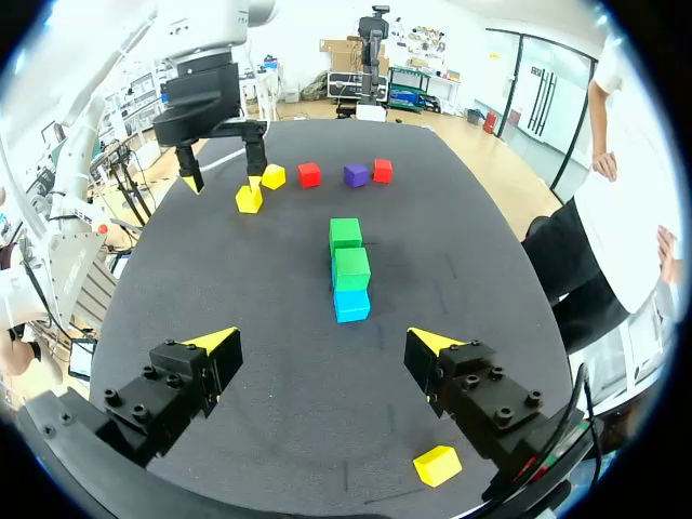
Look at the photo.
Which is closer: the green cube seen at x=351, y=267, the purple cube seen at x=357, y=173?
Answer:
The green cube.
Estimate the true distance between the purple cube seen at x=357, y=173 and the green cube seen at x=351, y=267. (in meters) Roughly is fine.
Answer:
0.21 meters.
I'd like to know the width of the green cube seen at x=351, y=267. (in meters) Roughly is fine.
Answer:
0.03 meters.
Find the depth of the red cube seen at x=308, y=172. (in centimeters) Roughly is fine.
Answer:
36 centimeters.
